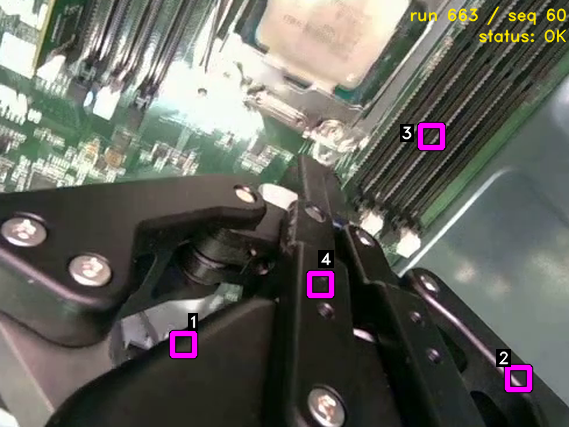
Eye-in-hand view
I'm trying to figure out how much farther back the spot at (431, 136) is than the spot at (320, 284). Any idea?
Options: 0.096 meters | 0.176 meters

0.096 meters

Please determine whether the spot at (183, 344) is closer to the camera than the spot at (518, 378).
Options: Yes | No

Yes

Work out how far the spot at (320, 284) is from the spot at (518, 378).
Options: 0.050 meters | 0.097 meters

0.050 meters

